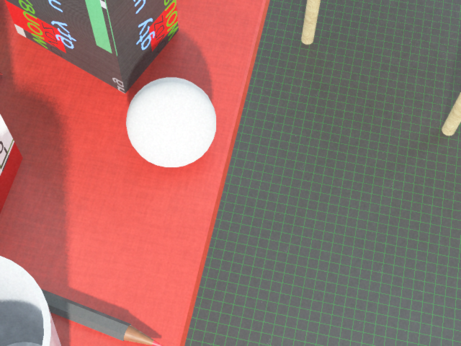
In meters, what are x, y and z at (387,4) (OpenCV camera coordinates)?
(0.373, -0.400, 1.719)

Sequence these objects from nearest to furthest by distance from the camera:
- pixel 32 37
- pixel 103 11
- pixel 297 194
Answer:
1. pixel 103 11
2. pixel 32 37
3. pixel 297 194

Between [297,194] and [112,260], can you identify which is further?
[297,194]

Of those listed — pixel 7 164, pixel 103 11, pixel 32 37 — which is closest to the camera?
pixel 103 11

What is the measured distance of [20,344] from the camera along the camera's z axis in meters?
0.416

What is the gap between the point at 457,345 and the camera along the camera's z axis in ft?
4.429

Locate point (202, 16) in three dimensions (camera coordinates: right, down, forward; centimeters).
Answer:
(-2.1, -11.5, 53.1)

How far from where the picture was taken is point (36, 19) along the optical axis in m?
0.486

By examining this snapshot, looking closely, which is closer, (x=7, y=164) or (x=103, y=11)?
(x=103, y=11)

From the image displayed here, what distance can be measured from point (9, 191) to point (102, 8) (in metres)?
0.134

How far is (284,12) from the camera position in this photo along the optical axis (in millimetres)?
1706

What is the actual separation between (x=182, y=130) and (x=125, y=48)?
76mm

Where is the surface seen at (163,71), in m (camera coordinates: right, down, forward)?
(-0.047, -0.072, 0.509)

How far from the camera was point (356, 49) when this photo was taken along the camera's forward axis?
65.30 inches

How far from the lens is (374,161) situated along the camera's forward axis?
1.526 m

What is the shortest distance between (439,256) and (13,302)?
1.189 m

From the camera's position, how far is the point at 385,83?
161.7 centimetres

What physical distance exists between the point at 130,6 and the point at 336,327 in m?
1.035

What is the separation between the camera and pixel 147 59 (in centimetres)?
50.2

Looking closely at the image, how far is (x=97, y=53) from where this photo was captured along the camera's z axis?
0.474m

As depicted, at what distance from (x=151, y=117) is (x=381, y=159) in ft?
3.799

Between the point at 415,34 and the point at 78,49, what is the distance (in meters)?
1.330
